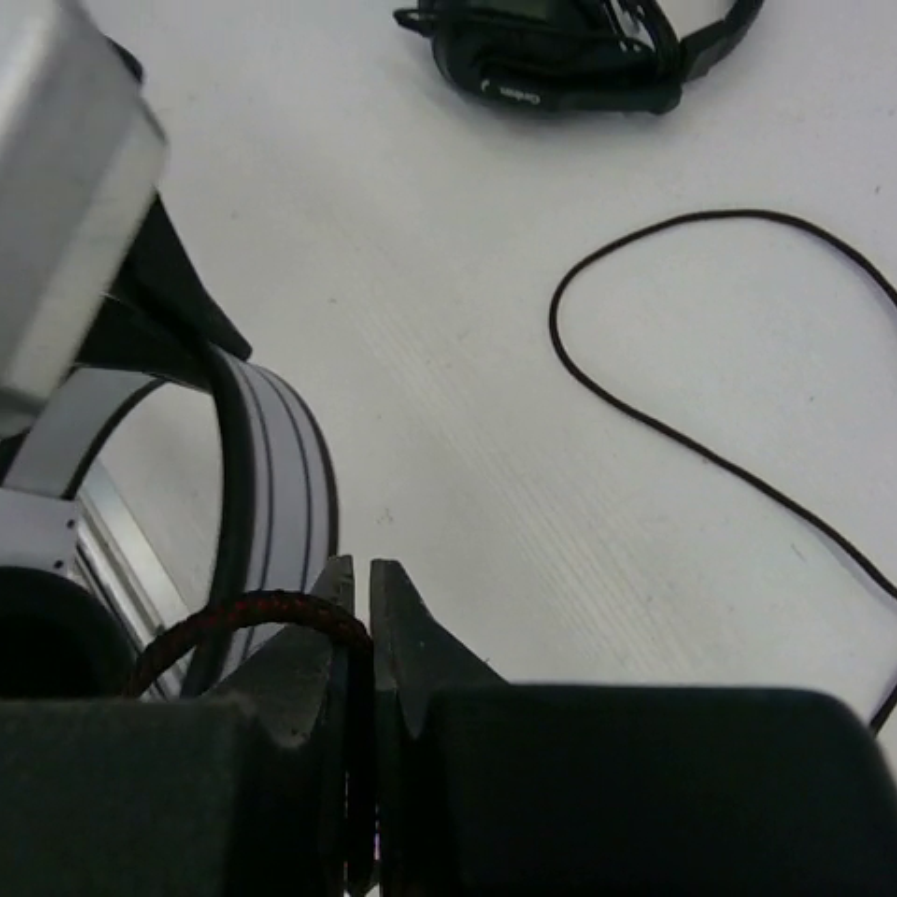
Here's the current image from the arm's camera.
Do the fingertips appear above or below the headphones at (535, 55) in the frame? below
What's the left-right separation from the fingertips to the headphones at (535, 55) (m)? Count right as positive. 0.094
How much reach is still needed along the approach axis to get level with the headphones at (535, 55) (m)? 0.335
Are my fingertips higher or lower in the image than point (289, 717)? higher
